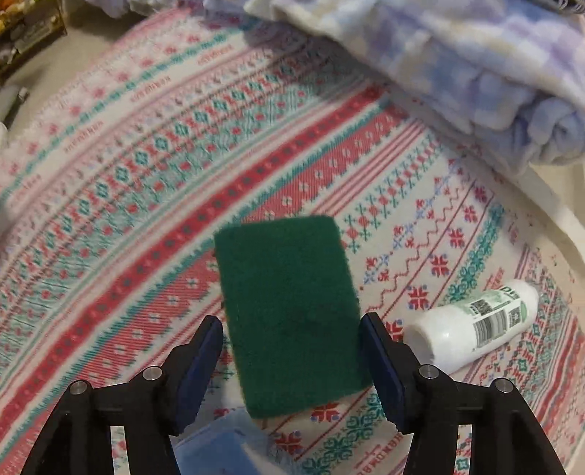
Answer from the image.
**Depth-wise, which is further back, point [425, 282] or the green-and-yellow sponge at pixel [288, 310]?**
Point [425, 282]

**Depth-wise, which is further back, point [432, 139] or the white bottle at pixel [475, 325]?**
Point [432, 139]

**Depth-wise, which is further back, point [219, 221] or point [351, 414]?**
Point [219, 221]

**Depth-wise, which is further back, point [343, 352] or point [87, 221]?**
Point [87, 221]

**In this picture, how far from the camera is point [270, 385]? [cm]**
Roughly 8.6 cm

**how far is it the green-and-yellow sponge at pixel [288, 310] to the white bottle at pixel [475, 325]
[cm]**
Roughly 9.9 cm

